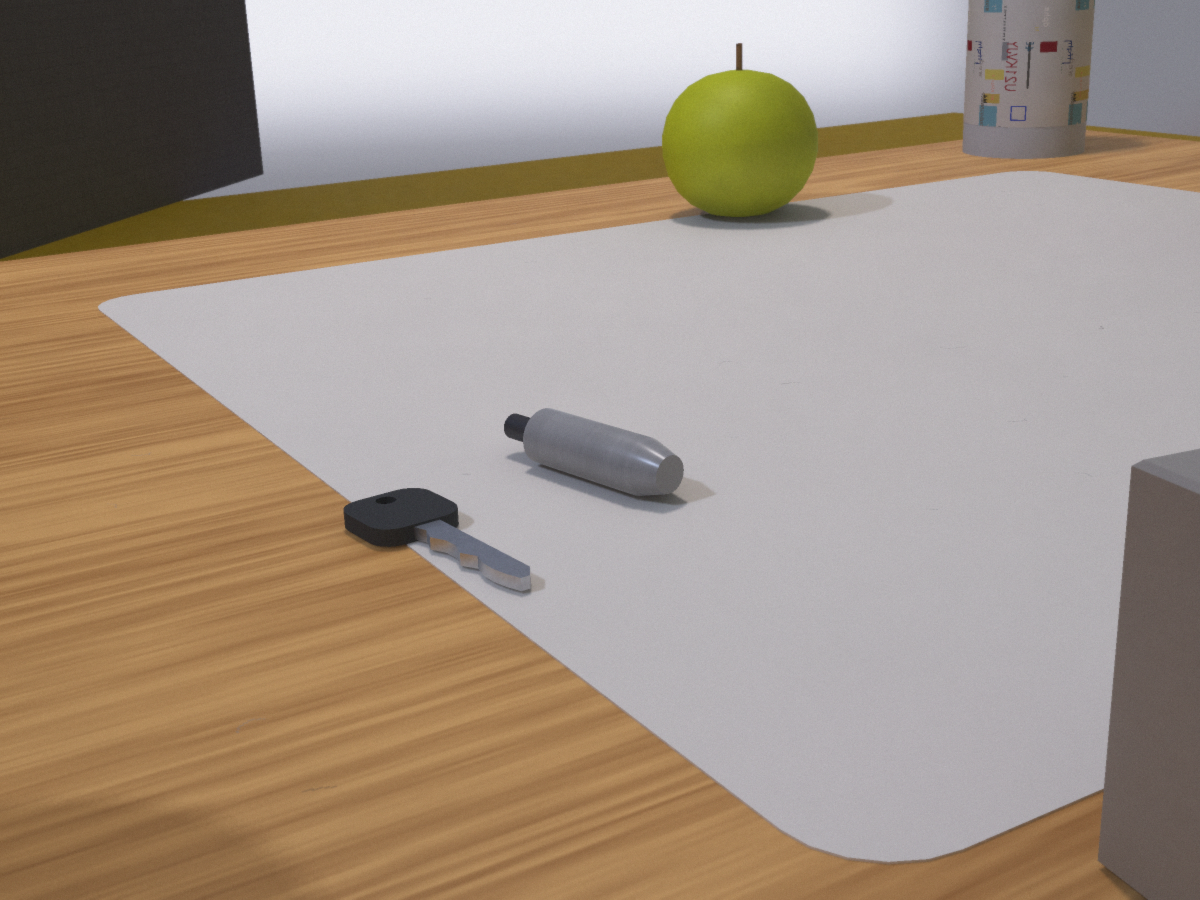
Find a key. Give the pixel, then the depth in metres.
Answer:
[431, 527], 0.273 metres

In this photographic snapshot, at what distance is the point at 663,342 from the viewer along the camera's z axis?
0.407 meters

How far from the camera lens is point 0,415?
36.3 cm

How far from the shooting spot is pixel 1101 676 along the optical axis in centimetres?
21.6

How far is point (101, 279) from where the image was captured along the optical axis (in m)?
0.517

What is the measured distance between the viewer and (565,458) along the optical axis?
30.0 cm

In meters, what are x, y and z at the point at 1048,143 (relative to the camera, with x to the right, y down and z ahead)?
(0.217, -0.148, 0.716)

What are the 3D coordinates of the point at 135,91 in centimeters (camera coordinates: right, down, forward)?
(-140.5, -108.4, 448.5)

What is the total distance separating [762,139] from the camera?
0.555m

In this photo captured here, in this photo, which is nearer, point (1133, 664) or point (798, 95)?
point (1133, 664)

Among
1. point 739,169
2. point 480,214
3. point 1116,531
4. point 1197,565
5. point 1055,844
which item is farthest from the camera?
point 480,214

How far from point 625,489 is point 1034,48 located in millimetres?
499

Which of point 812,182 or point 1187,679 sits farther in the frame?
point 812,182

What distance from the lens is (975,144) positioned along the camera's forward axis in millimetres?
733

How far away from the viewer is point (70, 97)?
13.688 ft

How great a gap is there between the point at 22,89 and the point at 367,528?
13.461 feet

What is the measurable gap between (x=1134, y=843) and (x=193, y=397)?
0.269 m

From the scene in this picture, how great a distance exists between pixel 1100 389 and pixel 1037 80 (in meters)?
0.400
